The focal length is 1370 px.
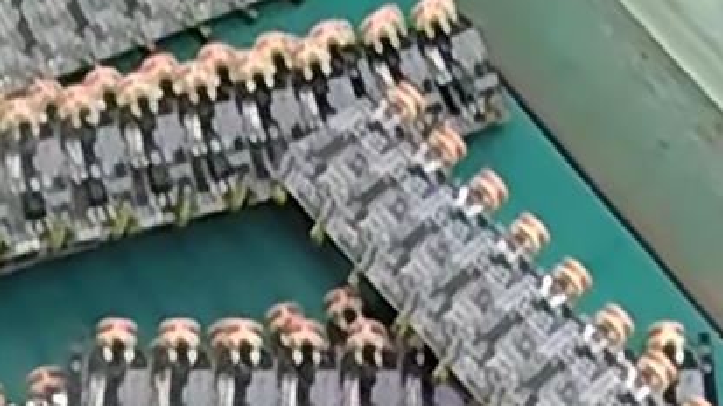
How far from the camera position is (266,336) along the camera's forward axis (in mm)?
346

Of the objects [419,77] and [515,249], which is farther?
[419,77]

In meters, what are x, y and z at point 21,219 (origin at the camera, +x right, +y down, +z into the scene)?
(-0.086, 0.004, 0.347)

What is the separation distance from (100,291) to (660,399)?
0.490ft

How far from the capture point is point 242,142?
14.15 inches

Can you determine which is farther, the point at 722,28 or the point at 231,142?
the point at 722,28

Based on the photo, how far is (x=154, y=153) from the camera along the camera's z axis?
35.9 cm

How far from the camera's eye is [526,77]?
39.9 cm

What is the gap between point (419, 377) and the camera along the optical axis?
344 millimetres

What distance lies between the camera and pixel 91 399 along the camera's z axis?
337 mm

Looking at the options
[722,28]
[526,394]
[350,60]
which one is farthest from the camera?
[722,28]

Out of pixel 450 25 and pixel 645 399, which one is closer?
pixel 645 399

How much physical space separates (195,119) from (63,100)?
0.119 feet

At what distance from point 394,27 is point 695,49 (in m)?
0.093

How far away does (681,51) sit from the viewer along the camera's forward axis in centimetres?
41.0

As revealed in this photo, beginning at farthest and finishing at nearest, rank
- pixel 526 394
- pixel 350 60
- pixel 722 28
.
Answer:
pixel 722 28
pixel 350 60
pixel 526 394

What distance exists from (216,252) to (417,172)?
0.063 metres

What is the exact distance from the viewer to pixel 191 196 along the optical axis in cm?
35.0

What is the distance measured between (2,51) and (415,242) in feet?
0.452

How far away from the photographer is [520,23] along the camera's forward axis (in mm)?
407

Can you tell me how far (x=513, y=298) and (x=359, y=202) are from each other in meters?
0.046

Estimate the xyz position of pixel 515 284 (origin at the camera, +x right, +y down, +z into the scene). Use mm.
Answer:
(39, 21, 343)

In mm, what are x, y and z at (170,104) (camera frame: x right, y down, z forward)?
(-51, -26, 367)
